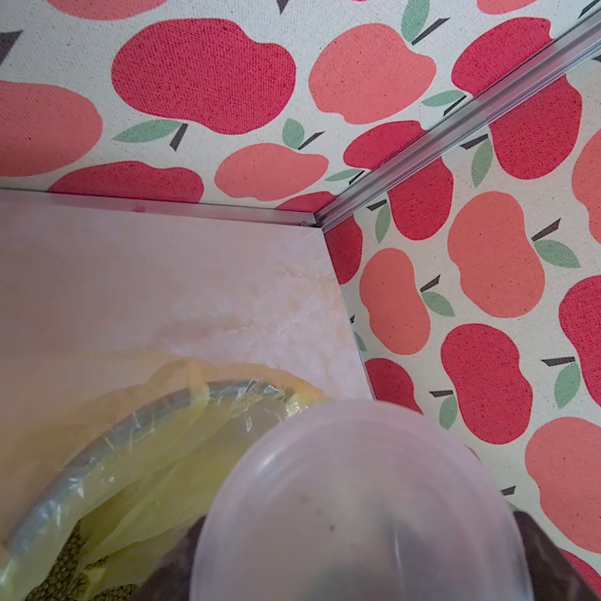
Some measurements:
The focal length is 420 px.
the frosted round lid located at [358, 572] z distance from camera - 7.8 cm
